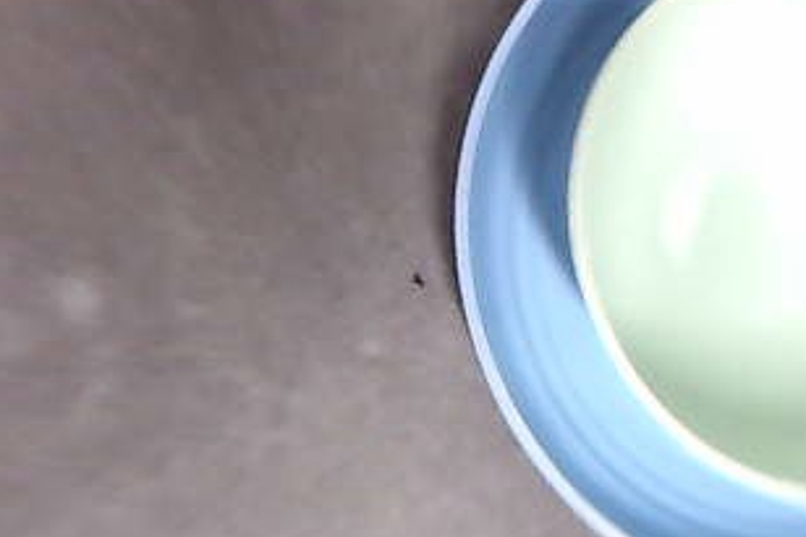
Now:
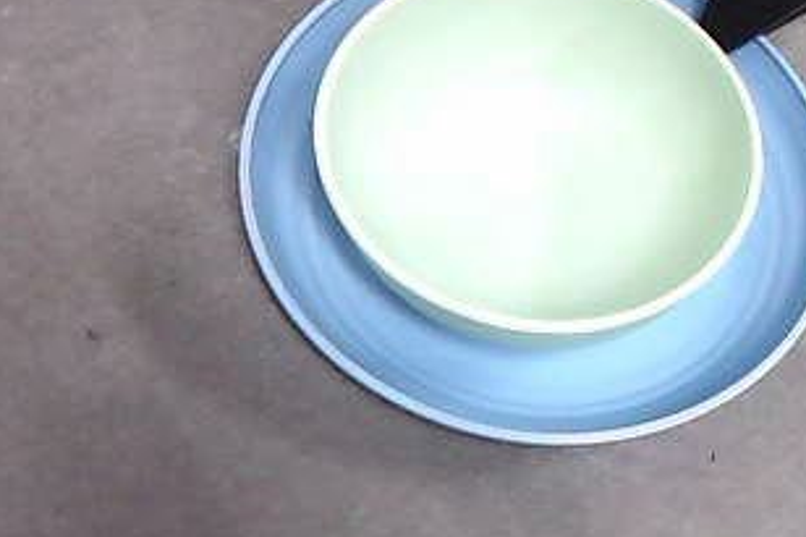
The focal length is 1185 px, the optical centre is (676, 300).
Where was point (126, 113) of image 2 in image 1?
out of view
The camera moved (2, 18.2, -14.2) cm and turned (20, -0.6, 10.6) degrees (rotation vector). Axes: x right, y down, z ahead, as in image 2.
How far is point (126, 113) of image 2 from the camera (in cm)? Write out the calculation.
In image 1: out of view, so can't triangulate
Depth by eye ≈ 41.0 cm
